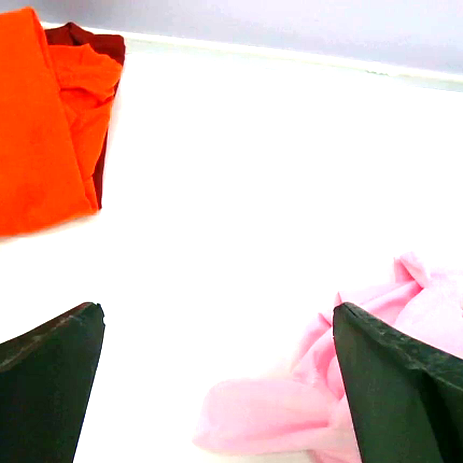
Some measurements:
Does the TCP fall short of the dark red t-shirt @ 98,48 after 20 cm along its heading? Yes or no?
Yes

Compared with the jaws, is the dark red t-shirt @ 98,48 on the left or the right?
Left

